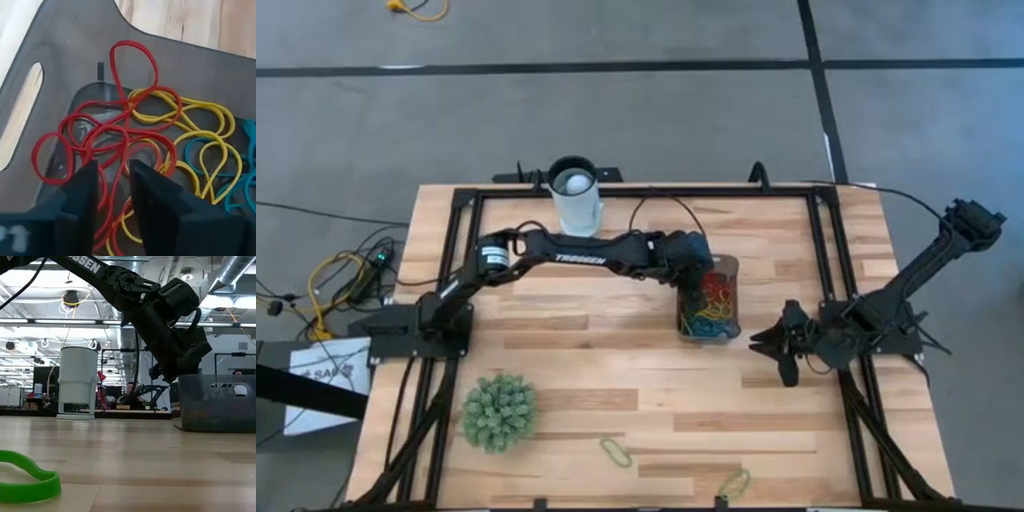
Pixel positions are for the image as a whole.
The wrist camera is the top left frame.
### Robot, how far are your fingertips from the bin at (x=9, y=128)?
Approx. 10.1 centimeters.

